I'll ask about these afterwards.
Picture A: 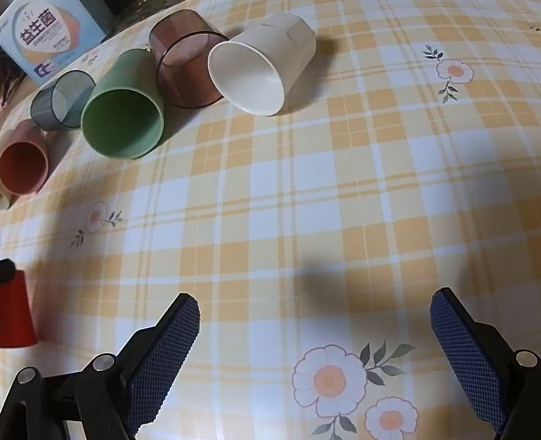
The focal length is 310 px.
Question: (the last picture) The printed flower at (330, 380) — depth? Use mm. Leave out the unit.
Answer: 145

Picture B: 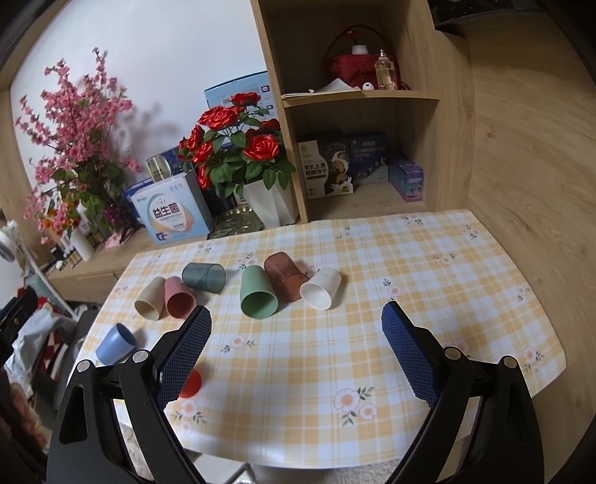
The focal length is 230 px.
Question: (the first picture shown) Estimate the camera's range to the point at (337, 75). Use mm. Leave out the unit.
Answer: 226

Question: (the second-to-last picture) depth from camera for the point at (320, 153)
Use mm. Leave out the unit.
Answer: 201

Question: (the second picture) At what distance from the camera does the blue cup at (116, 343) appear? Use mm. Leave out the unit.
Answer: 369

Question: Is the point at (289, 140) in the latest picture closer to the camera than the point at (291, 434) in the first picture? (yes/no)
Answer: No

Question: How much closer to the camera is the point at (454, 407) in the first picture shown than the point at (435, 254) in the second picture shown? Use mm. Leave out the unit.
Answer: 366

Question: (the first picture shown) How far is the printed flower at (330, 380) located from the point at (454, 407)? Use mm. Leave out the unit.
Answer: 68

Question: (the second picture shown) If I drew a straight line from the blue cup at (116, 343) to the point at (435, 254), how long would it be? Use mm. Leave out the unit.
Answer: 774

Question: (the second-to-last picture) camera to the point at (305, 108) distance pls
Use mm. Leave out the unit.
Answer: 221

